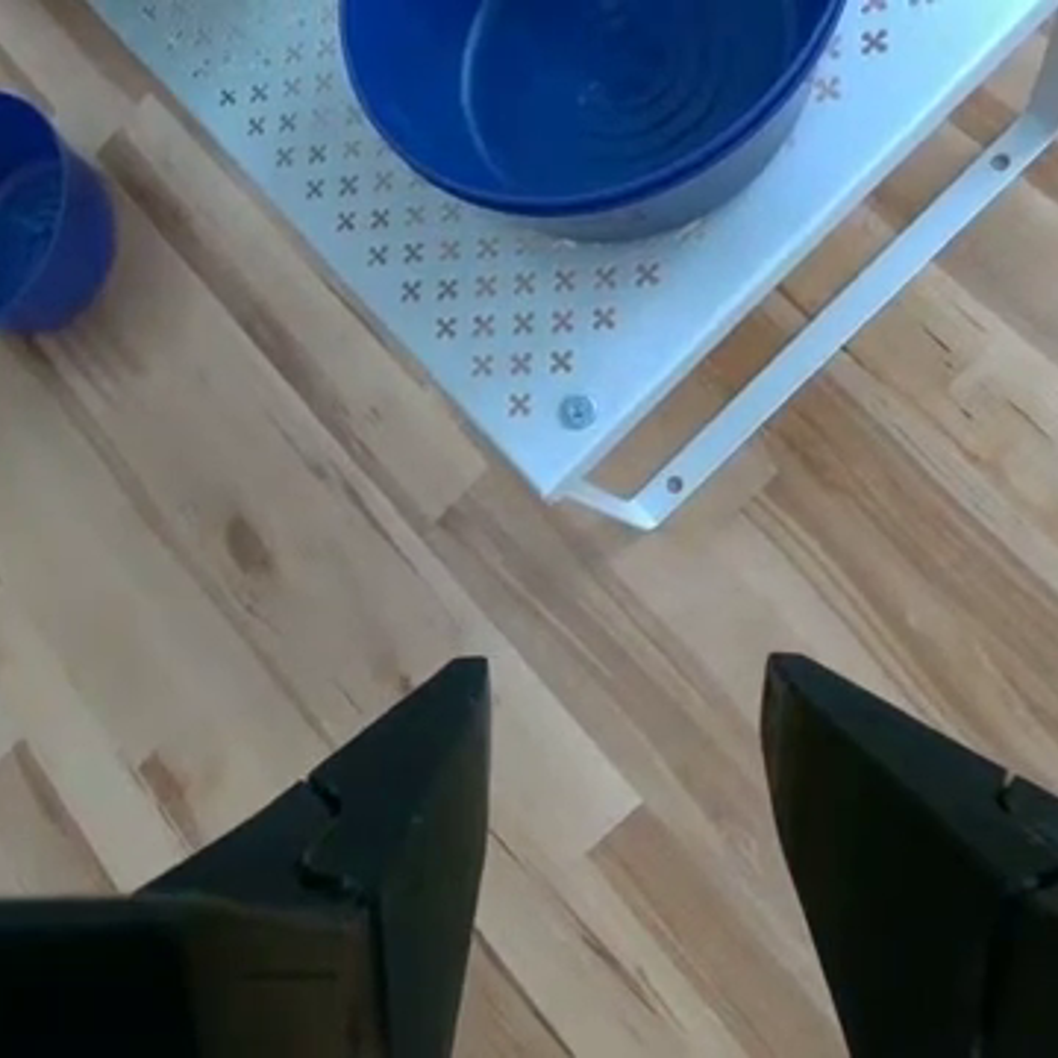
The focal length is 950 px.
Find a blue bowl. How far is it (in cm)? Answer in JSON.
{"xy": [592, 116], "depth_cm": 24.7}
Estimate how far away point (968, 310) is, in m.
0.353
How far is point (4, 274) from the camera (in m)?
0.501
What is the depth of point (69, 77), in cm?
50.6
